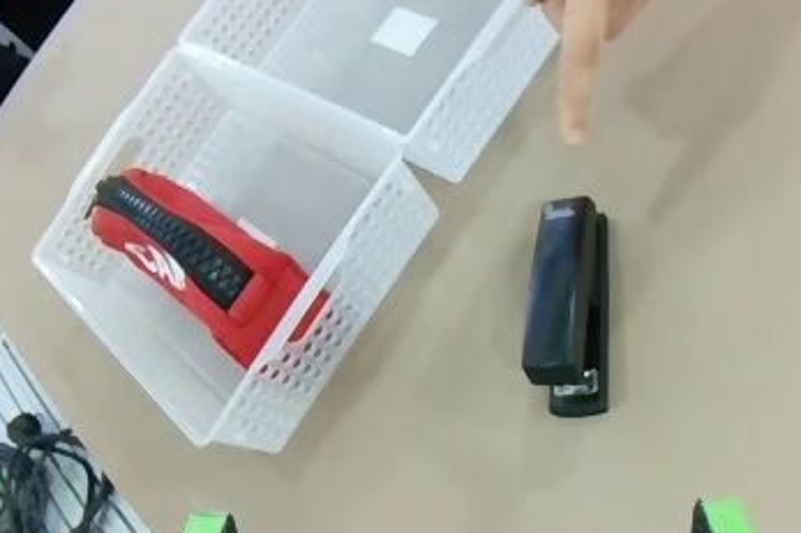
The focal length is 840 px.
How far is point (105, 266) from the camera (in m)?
0.674
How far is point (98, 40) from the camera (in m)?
0.877
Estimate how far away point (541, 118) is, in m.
0.541
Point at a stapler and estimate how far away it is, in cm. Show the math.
Position in the image: (566, 294)
Endpoints: (565, 199), (565, 416)
Size in pixels = 416 − 199 = 217 px
Actual size ≈ 11.9 cm
Depth = focal length × actual size ÷ size in pixels = 840 × 11.9 ÷ 217 = 46.1 cm
